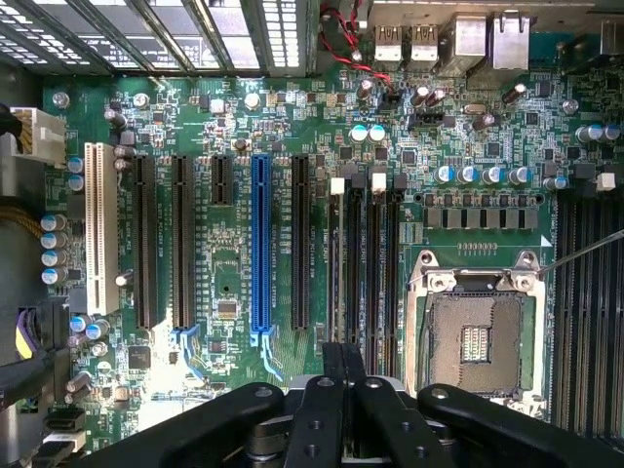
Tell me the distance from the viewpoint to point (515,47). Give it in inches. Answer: 6.9 inches
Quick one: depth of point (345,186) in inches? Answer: 7.9 inches
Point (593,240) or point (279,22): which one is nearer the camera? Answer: point (279,22)
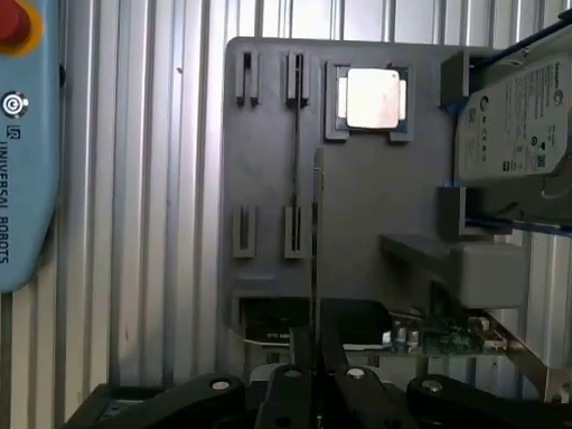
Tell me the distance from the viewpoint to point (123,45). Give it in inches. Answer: 12.8 inches
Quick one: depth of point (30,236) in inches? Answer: 11.2 inches
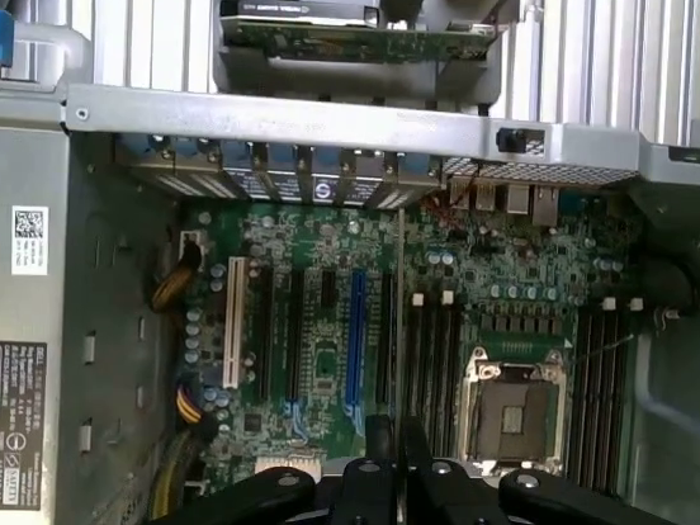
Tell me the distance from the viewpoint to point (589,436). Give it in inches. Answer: 13.9 inches
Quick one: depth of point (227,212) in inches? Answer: 13.3 inches
